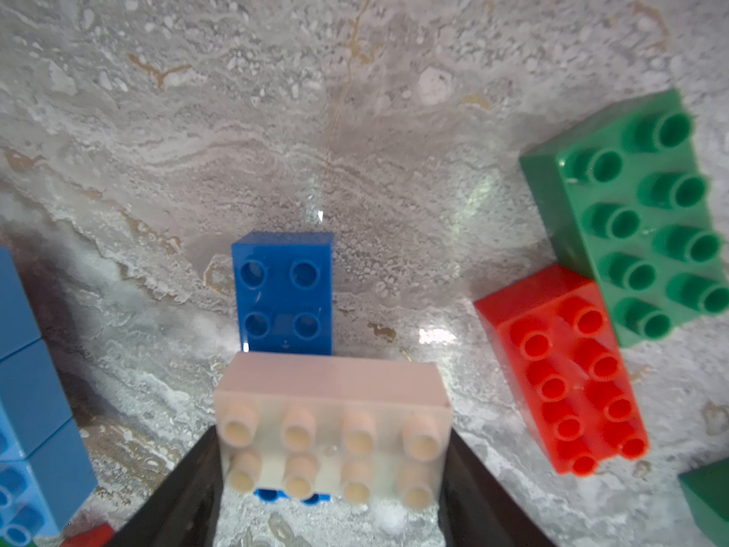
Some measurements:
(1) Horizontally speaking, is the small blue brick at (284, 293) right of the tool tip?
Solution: no
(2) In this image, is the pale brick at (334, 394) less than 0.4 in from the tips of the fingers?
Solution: no
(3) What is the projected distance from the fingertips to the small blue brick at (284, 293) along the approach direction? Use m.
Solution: 0.022 m
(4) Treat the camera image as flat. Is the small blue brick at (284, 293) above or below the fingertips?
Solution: above
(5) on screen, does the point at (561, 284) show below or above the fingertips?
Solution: above
